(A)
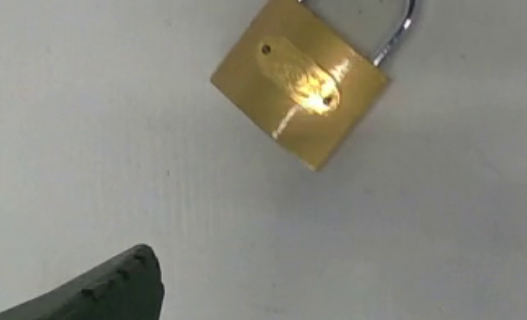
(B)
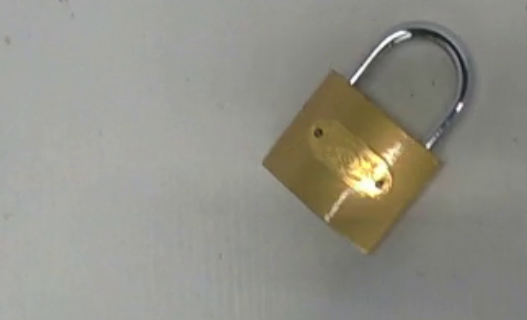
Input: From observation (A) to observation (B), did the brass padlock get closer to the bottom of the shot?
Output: yes
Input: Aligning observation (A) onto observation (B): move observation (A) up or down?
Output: down
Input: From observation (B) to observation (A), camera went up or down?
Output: down
